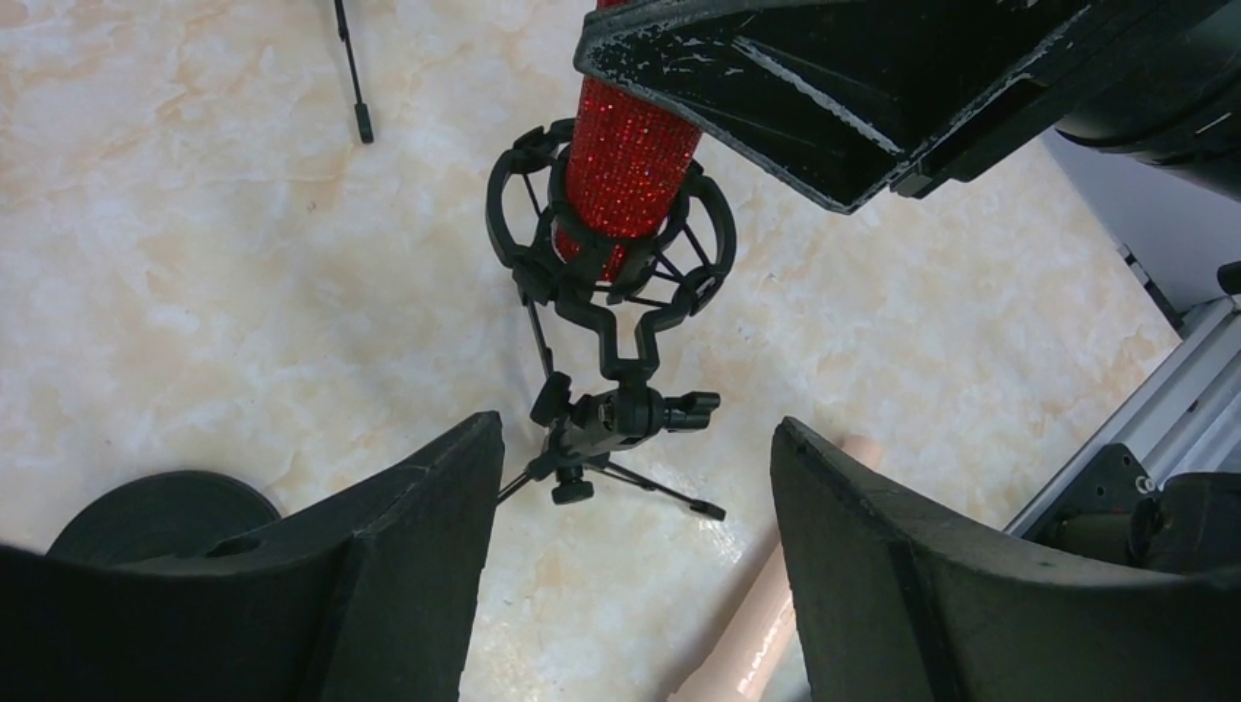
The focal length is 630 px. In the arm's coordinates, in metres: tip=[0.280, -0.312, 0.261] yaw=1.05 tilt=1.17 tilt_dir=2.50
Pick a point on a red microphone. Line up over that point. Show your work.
Red microphone: at (635, 142)
Going straight down, the gripper lands at: (524, 494)
Error right in the picture ≈ 0.005 m
Error up in the picture ≈ 0.088 m
Picture right, in the arm's axes = (cos(yaw), sin(yaw)) = (cos(1.05), sin(1.05)) = (0.498, 0.867)
Picture up, in the arm's axes = (-sin(yaw), cos(yaw)) = (-0.867, 0.498)
Move = error right · picture right + error up · picture up = 0.005 · (0.498, 0.867) + 0.088 · (-0.867, 0.498) = (-0.074, 0.048) m
New position = tip + move = (0.280, -0.312) + (-0.074, 0.048) = (0.206, -0.264) m
Length of the move = √((-0.074)² + 0.048²) = 0.088 m
Lined up already (within 0.02 m)? 0.088 ≥ 0.02, so no
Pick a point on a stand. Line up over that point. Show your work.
Stand: at (600, 424)
Going straight down, the gripper lands at: (524, 494)
Error right in the picture ≈ 0.007 m
Error up in the picture ≈ 0.013 m
Picture right, in the arm's axes = (cos(yaw), sin(yaw)) = (cos(1.05), sin(1.05)) = (0.498, 0.867)
Picture up, in the arm's axes = (-sin(yaw), cos(yaw)) = (-0.867, 0.498)
Move = error right · picture right + error up · picture up = 0.007 · (0.498, 0.867) + 0.013 · (-0.867, 0.498) = (-0.008, 0.013) m
New position = tip + move = (0.280, -0.312) + (-0.008, 0.013) = (0.272, -0.299) m
Length of the move = √((-0.008)² + 0.013²) = 0.015 m
Lined up already (within 0.02 m)? 0.015 < 0.02, so yes
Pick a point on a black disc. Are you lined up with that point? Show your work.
Black disc: at (170, 512)
Going straight down, the gripper lands at: (524, 494)
Error right in the picture ≈ -0.178 m
Error up in the picture ≈ -0.013 m
Picture right, in the arm's axes = (cos(yaw), sin(yaw)) = (cos(1.05), sin(1.05)) = (0.498, 0.867)
Picture up, in the arm's axes = (-sin(yaw), cos(yaw)) = (-0.867, 0.498)
Move = error right · picture right + error up · picture up = -0.178 · (0.498, 0.867) + (-0.013) · (-0.867, 0.498) = (-0.077, -0.161) m
New position = tip + move = (0.280, -0.312) + (-0.077, -0.161) = (0.203, -0.473) m
Length of the move = √((-0.077)² + (-0.161)²) = 0.178 m
Lined up (within 0.02 m)? 0.178 ≥ 0.02, so no
